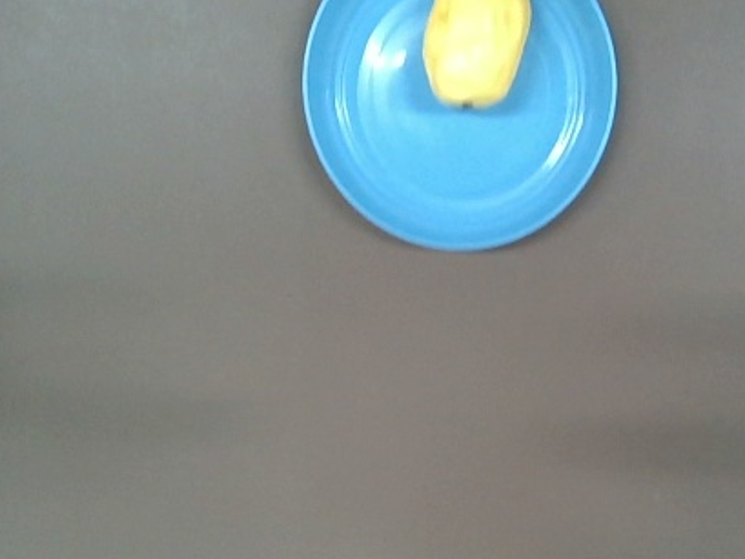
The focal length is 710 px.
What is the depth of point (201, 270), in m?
0.505
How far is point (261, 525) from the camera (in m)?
0.563
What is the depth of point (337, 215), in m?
0.492
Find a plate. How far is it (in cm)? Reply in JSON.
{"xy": [445, 177], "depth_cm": 47.7}
